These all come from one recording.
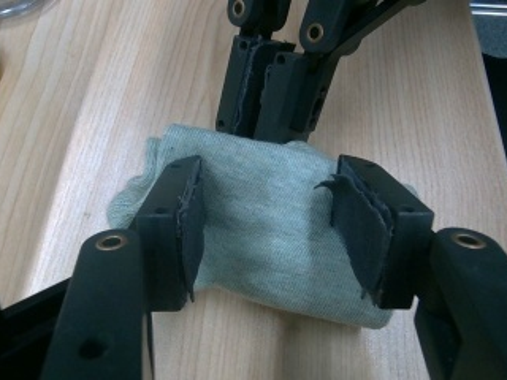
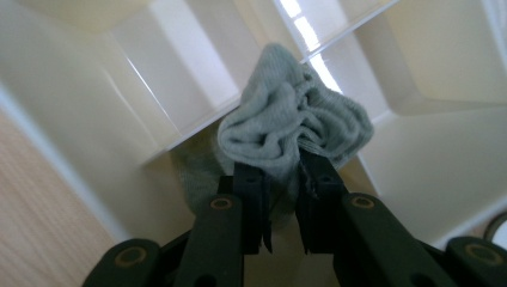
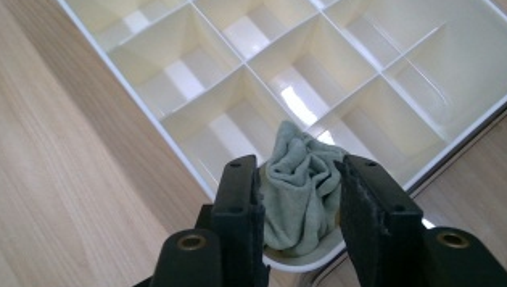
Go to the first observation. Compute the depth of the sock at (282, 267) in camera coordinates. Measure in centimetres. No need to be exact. I'd estimate 10 cm.
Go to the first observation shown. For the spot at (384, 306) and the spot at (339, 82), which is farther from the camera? Looks like the spot at (339, 82).
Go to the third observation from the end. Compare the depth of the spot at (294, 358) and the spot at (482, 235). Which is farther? Looks like the spot at (294, 358).
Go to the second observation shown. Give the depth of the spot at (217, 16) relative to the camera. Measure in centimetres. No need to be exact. 12 cm or so.
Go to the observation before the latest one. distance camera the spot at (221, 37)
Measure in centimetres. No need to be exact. Roughly 13 cm.
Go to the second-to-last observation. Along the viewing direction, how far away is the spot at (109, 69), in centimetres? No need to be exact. Somewhere near 13 cm.
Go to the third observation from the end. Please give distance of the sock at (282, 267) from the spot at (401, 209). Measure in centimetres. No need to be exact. Somewhere around 4 cm.
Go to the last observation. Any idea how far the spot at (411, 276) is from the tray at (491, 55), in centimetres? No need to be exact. About 20 cm.
